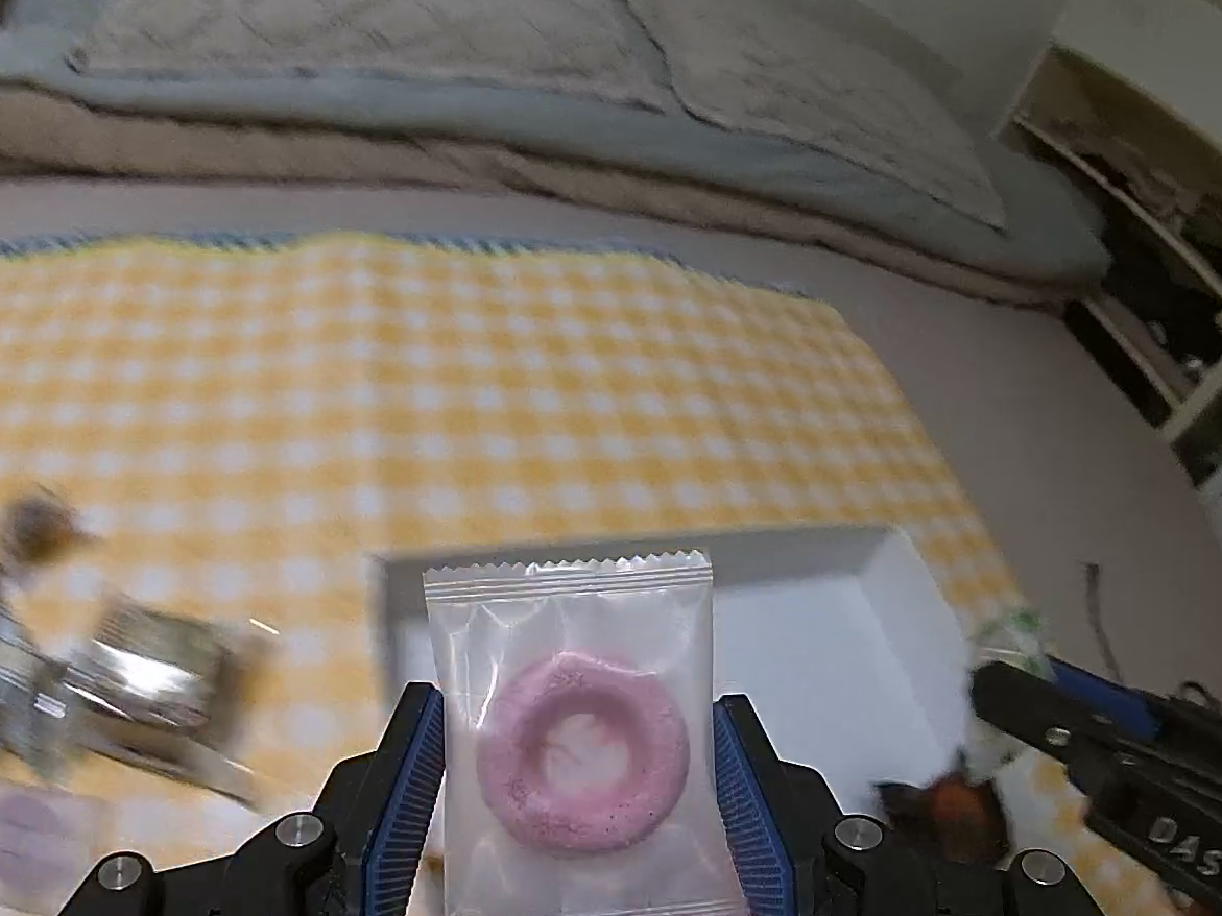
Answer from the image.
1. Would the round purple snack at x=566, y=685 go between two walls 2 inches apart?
Yes.
